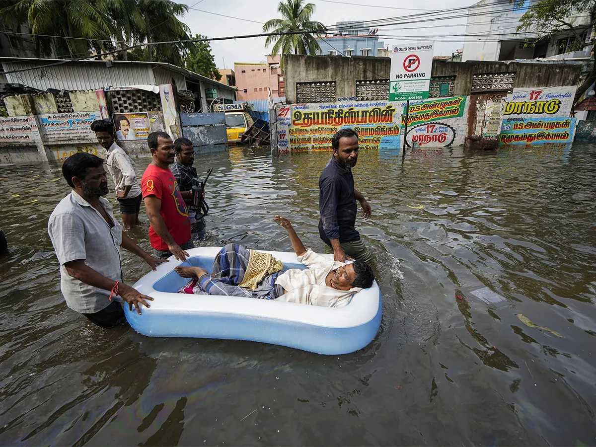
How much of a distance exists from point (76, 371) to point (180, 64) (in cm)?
2828

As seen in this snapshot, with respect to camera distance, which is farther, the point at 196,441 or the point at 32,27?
the point at 32,27

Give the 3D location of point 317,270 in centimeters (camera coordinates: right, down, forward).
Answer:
(20, 49, 310)

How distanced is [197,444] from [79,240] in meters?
1.62

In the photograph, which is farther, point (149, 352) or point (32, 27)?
point (32, 27)

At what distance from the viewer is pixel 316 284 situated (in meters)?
2.96

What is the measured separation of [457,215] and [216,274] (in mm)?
4600

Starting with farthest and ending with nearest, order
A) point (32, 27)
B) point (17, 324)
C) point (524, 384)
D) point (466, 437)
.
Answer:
point (32, 27)
point (17, 324)
point (524, 384)
point (466, 437)

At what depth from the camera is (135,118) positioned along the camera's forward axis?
14.3m

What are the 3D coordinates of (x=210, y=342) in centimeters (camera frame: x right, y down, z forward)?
(-80, 109, 272)

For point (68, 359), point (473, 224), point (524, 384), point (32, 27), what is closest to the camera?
point (524, 384)

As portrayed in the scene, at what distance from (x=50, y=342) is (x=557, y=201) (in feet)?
27.5

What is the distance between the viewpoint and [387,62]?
534 inches

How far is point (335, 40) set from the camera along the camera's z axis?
45.0 meters

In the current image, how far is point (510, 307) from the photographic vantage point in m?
3.07

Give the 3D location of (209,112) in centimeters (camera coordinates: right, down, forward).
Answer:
(-460, -573, 1542)

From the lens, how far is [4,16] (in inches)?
659

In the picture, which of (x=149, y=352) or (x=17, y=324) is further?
(x=17, y=324)

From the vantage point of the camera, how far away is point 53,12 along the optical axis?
1744 cm

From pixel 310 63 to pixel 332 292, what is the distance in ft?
43.9

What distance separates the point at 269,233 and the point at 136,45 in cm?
795

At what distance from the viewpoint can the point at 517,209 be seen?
18.8 feet

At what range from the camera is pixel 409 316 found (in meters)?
3.03
